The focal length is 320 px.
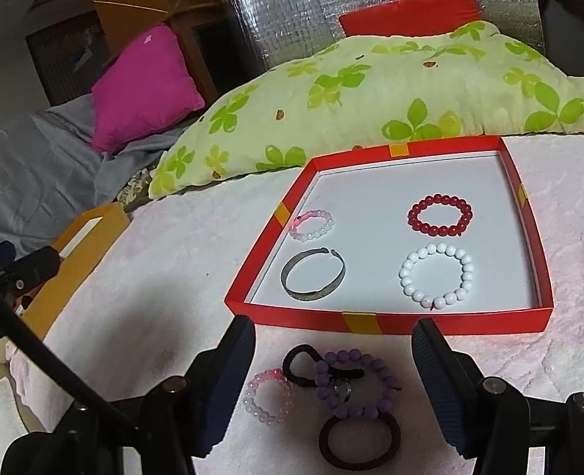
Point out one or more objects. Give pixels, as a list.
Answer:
- pale pink bead bracelet (268,396)
- red bead bracelet (441,214)
- maroon hair tie (359,440)
- pink-white bead bracelet (310,225)
- purple bead bracelet (358,384)
- metal bangle (313,274)

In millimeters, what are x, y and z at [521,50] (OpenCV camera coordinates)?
(429, -366, 426)

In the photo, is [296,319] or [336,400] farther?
[296,319]

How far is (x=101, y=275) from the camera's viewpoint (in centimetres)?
51.7

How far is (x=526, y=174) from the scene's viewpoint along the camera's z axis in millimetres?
304

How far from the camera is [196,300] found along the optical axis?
357mm

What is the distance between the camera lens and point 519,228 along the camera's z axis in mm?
246

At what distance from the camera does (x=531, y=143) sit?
1.131 feet

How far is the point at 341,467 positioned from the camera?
0.535 feet

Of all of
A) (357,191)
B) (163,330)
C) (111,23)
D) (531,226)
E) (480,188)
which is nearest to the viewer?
(531,226)

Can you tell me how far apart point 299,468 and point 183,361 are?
6.36 inches

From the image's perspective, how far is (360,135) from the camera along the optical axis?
461 millimetres

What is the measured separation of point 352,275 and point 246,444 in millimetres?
171

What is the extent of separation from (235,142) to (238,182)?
2.90 inches

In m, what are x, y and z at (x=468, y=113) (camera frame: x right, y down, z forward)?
(0.245, -0.177, 0.382)

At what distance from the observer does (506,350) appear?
17.5 cm

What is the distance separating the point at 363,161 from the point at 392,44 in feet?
1.209
